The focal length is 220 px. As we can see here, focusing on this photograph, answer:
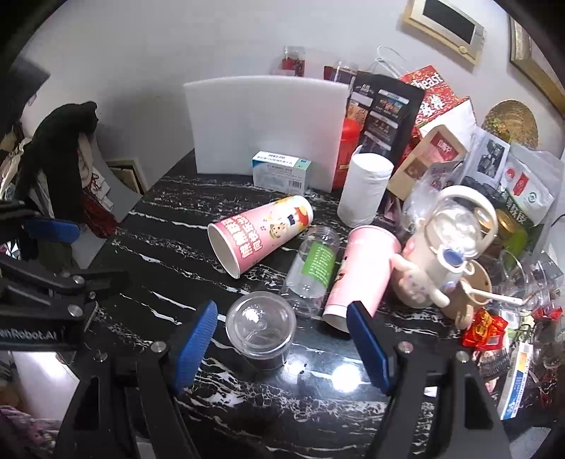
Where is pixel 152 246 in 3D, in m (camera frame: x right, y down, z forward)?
(-0.255, 0.005, 0.375)

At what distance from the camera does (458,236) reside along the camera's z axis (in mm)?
194

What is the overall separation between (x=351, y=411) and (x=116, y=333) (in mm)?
372

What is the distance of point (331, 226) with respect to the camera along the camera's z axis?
0.41 m

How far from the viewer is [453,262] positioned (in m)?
0.19

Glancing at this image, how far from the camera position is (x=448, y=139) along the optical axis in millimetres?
279

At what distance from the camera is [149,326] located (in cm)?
27.5

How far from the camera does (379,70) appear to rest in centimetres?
38.4

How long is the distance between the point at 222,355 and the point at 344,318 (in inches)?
6.61

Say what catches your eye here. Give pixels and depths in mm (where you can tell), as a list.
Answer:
- clear plastic cup (260, 328)
- clear bottle (313, 270)
- white foam board (265, 130): 411 mm
- cream toy bottle (448, 247): 192 mm
- white roll (365, 190): 344 mm
- small blue-white box (280, 173): 440 mm

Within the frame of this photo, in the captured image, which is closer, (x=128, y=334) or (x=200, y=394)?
(x=200, y=394)

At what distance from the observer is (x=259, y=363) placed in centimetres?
18.5

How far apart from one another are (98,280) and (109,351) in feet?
0.89

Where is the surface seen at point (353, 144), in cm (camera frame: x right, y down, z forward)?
(15.0, -20.5, 40.0)

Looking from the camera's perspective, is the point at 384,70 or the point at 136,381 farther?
the point at 384,70

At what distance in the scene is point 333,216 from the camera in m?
0.43

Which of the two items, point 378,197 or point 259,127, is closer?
point 378,197

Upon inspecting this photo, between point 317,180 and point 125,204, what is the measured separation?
93.3 cm
